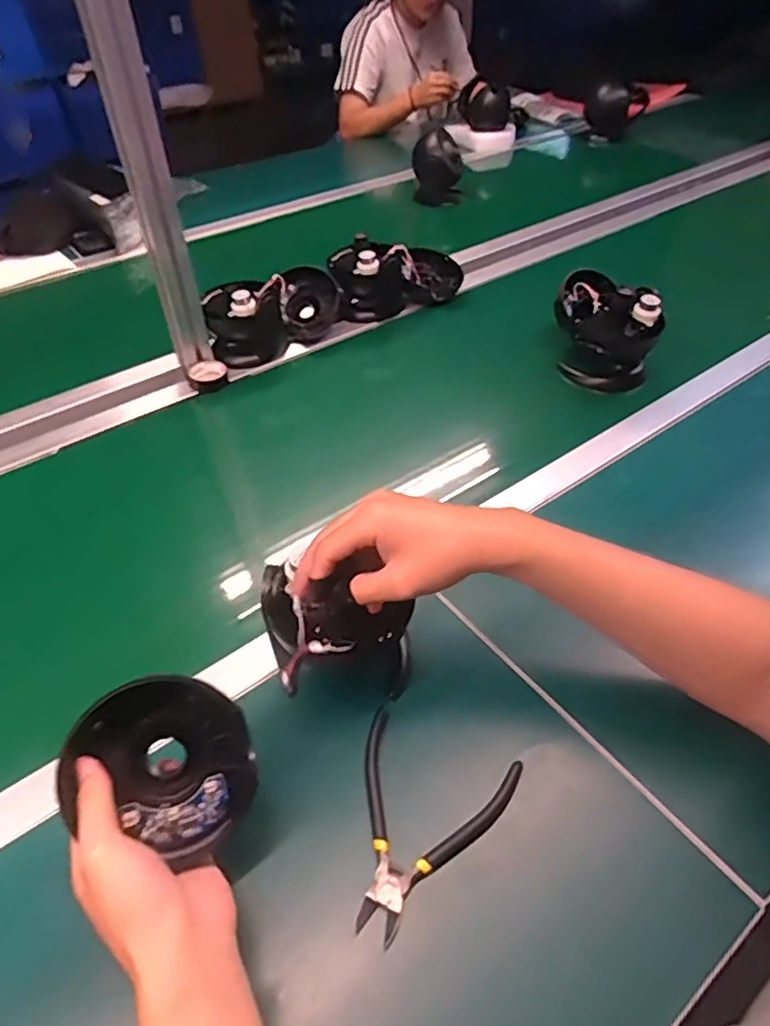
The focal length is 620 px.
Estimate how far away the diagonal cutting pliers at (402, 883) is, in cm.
44.3
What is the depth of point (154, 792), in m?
0.39
